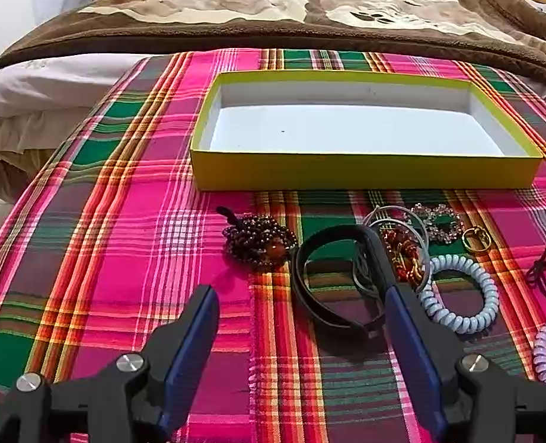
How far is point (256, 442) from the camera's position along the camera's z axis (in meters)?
0.141

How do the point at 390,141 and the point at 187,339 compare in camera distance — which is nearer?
the point at 187,339

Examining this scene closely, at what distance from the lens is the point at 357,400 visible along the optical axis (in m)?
0.154

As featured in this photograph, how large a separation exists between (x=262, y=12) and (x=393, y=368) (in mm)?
918

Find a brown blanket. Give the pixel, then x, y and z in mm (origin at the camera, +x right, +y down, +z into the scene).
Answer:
(336, 9), at (178, -620, 930)

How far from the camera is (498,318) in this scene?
179 millimetres

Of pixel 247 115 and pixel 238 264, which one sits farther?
pixel 247 115

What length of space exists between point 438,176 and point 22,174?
33.35 inches

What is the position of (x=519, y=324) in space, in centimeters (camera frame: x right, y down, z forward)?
(14.4, 6.4, 17.4)

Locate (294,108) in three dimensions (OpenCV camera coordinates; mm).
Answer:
(21, -111, 347)

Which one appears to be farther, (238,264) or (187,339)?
(238,264)

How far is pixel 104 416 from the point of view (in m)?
0.061

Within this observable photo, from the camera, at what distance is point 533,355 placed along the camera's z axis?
154mm

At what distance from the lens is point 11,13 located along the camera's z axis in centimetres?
121.2

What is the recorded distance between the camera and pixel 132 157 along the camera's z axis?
29.4 centimetres

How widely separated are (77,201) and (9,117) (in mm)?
530

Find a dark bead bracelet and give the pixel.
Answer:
(259, 243)

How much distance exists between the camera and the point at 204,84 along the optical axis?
39.6cm

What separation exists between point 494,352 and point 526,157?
0.532 feet
